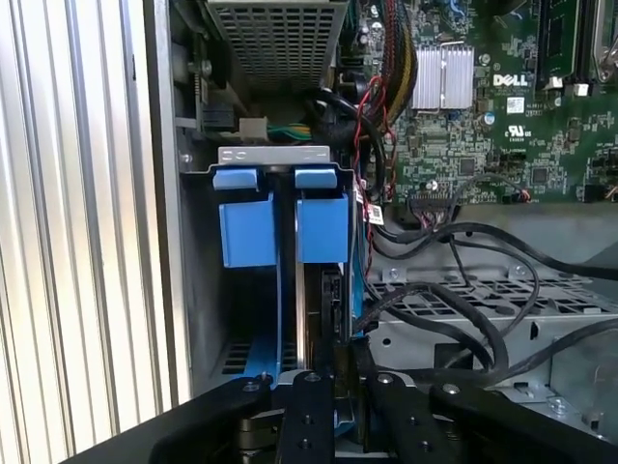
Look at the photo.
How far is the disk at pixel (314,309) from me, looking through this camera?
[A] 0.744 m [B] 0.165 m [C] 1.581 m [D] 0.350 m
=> [B] 0.165 m
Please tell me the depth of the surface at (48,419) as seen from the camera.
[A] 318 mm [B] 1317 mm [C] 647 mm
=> [A] 318 mm
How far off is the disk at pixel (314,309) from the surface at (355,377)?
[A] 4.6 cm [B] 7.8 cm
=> [A] 4.6 cm
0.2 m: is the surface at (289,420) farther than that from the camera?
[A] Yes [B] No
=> [B] No
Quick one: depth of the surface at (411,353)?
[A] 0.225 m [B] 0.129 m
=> [A] 0.225 m
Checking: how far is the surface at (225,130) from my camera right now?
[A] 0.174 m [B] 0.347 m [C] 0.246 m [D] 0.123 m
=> [A] 0.174 m
